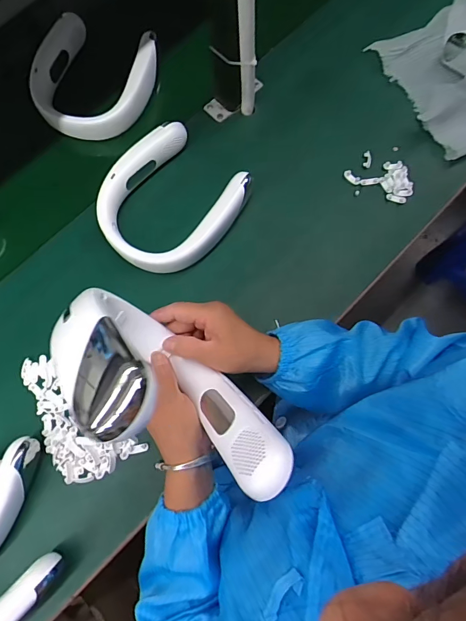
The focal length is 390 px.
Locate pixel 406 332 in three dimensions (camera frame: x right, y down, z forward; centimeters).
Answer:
(19.7, 2.4, 44.4)

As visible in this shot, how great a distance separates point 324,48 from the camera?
2.199ft

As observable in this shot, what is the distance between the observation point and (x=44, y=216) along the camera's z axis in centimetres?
65.9

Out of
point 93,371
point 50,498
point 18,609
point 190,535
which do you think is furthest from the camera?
point 50,498

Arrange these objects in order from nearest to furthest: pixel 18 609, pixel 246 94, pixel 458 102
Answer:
1. pixel 18 609
2. pixel 458 102
3. pixel 246 94

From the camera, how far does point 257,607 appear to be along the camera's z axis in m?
0.29

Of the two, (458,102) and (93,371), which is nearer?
(93,371)

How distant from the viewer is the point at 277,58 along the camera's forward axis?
2.200 feet

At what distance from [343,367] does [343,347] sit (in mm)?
23

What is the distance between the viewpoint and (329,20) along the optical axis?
2.167ft

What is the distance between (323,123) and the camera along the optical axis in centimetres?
65.8

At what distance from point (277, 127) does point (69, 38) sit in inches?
15.26

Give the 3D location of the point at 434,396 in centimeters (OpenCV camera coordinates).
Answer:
(15.2, 6.4, 29.4)

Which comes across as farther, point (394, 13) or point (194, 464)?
point (394, 13)

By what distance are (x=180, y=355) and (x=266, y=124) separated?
464mm

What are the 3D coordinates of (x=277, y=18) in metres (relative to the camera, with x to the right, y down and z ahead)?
(0.078, -0.509, 0.682)

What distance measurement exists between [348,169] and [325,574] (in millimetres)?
542

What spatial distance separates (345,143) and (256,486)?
54.8 cm

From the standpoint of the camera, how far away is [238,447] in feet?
1.04

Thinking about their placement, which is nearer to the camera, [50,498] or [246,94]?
[50,498]

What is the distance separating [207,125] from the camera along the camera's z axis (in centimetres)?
65.3

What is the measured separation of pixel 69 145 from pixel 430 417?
0.69 metres

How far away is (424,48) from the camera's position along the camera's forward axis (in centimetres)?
61.7
